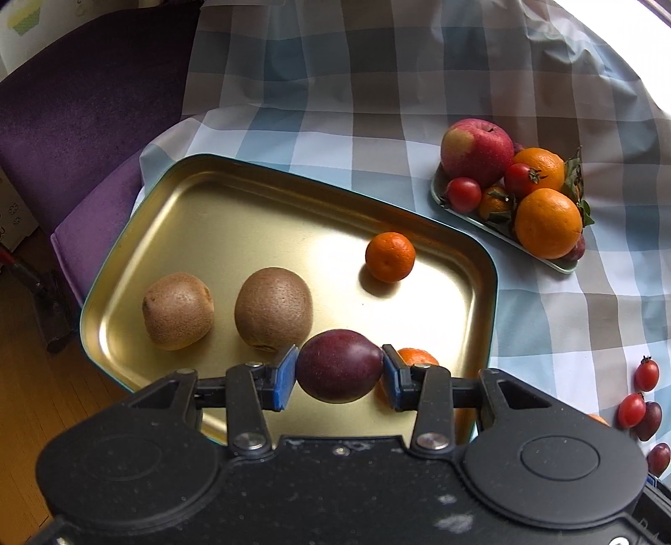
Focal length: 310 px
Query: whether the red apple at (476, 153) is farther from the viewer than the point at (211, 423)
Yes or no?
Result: Yes.
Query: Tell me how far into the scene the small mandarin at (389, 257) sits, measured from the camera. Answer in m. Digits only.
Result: 0.228
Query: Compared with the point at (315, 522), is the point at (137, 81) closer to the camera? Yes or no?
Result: No.
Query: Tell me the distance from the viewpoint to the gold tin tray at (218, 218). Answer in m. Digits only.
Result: 0.265
